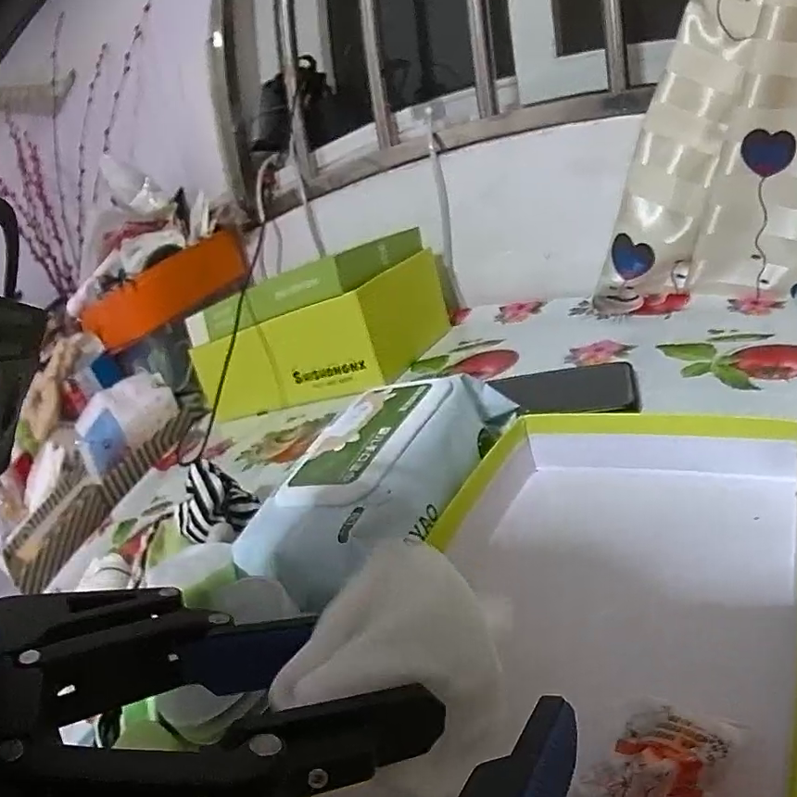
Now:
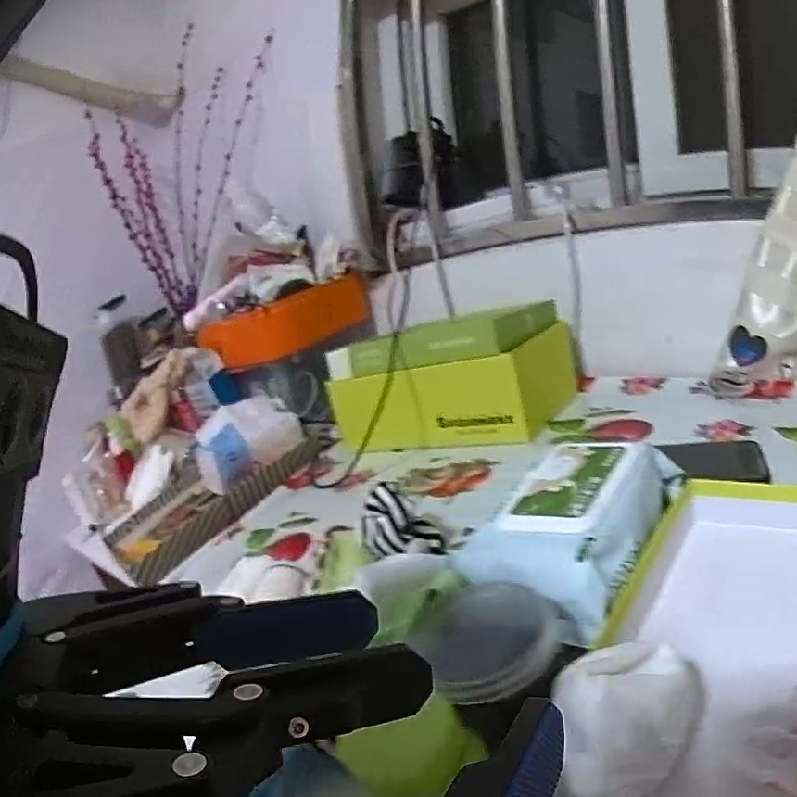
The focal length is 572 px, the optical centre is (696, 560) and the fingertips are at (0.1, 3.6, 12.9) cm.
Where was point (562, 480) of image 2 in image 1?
[350, 435]
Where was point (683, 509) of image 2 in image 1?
[510, 454]
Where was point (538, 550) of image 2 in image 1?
[306, 530]
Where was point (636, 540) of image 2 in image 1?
[431, 503]
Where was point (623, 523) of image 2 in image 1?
[411, 483]
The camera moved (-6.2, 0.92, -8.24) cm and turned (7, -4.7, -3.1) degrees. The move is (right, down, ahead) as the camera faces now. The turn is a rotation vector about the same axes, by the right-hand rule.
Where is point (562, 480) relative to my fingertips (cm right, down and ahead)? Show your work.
In image 1: (350, 435)
Lens distortion: too large to triangulate
Estimated depth ≈ 33.3 cm
Right of the camera ≈ -8.0 cm
Down from the camera ≈ -4.8 cm
Offset = (right, down, depth) − fingertips = (-8.0, -4.8, 33.3) − (0.1, 3.6, 12.9) = (-8.1, -8.4, 20.4) cm
Would closing now pinch that exact spot? no
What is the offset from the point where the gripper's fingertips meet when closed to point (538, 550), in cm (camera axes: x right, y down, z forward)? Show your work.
In image 1: (306, 530)
Lens distortion: too large to triangulate
Estimated depth ≈ 29.2 cm
Right of the camera ≈ -8.3 cm
Down from the camera ≈ -0.5 cm
Offset = (right, down, depth) − fingertips = (-8.3, -0.5, 29.2) − (0.1, 3.6, 12.9) = (-8.4, -4.1, 16.3) cm
Would closing now pinch that exact spot? no
